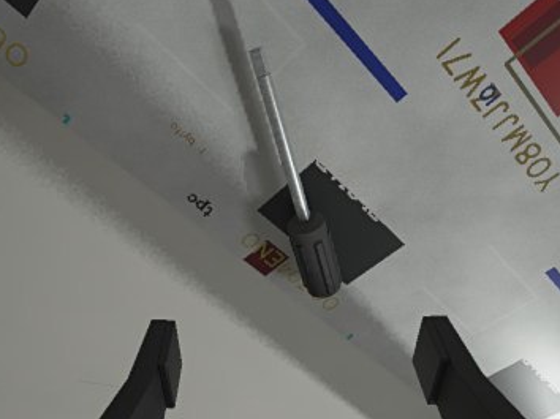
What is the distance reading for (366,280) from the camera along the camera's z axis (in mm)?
245

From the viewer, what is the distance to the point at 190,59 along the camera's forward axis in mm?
181

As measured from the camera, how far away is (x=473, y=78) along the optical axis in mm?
190

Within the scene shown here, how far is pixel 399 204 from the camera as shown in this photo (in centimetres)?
22.1

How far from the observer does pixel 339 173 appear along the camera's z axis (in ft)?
0.69

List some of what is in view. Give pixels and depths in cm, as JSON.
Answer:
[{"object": "screwdriver", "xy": [306, 223], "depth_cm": 20.6}]
